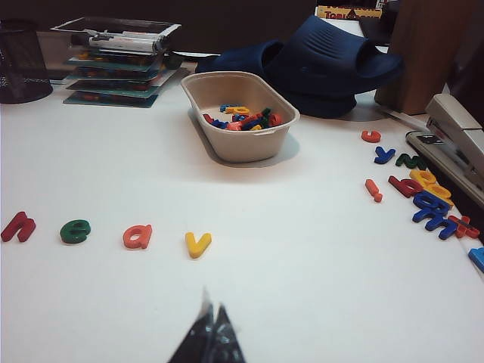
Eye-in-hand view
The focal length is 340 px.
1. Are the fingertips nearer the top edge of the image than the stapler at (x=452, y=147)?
no
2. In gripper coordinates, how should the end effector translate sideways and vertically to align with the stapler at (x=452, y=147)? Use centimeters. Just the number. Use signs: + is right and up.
24, -10
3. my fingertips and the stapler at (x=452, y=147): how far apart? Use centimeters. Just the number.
41
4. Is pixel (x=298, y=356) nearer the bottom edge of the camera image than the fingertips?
yes
